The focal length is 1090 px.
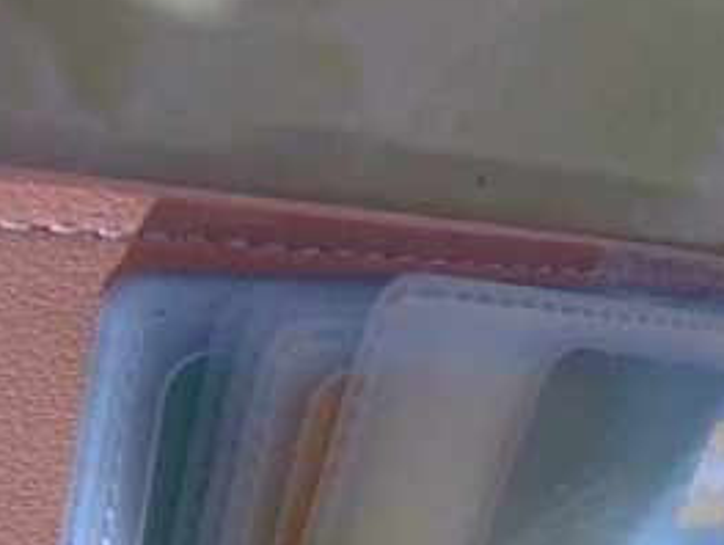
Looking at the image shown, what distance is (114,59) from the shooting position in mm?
68

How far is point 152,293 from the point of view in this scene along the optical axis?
0.223ft

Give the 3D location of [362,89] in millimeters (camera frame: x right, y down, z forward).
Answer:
(0, -13, 80)

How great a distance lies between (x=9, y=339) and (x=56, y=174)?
10 millimetres

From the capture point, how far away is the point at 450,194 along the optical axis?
87mm

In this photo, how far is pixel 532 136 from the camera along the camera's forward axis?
0.091 m

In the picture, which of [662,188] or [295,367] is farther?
[662,188]

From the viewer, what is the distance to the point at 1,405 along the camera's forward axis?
6.6 cm

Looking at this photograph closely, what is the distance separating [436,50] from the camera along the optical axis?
8.2 centimetres

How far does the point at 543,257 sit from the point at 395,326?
0.80 inches

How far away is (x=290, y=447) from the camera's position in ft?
0.241

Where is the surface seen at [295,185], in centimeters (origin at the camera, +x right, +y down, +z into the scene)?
(-0.5, -0.6, 7.9)

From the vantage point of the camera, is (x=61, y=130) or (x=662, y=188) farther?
(x=662, y=188)

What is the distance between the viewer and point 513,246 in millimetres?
87

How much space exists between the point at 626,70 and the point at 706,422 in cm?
3.1

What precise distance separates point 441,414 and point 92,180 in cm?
3.0

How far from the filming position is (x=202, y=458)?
0.235 ft

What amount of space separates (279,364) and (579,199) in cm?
3.7

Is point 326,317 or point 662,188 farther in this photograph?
point 662,188

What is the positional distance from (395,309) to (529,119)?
24 mm

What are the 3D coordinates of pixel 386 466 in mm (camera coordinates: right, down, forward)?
(2, 14, 78)
